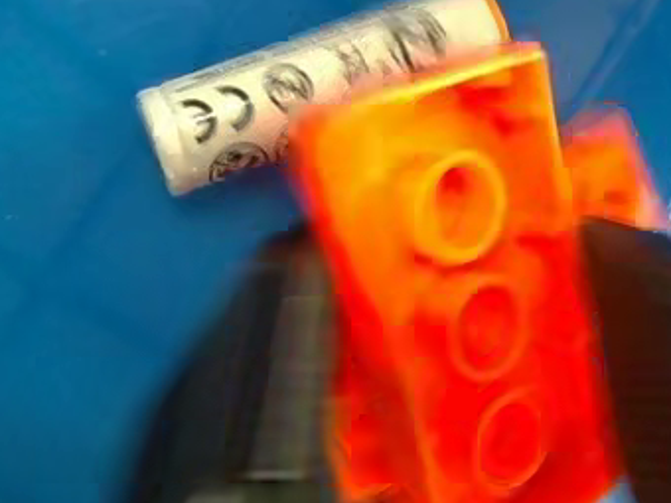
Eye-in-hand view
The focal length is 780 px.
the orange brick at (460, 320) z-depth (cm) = 9
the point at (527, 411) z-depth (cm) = 10
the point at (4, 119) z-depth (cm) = 10
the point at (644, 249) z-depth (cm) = 9
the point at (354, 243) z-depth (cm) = 9
